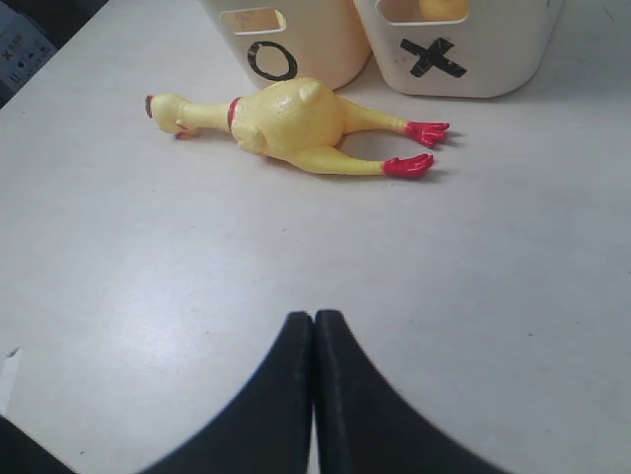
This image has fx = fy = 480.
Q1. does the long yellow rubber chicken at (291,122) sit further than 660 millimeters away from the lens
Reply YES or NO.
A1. NO.

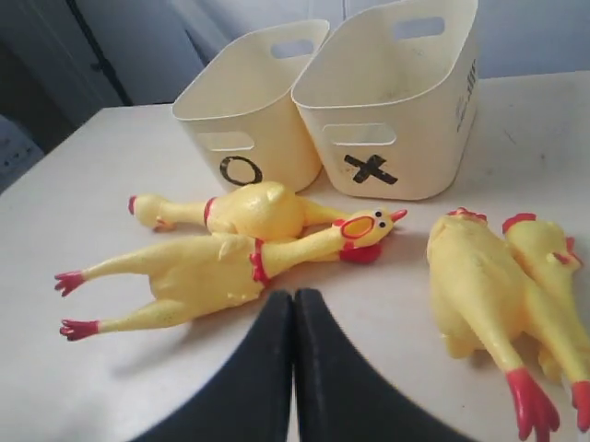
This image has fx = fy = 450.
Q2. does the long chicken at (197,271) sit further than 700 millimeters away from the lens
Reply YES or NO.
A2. NO.

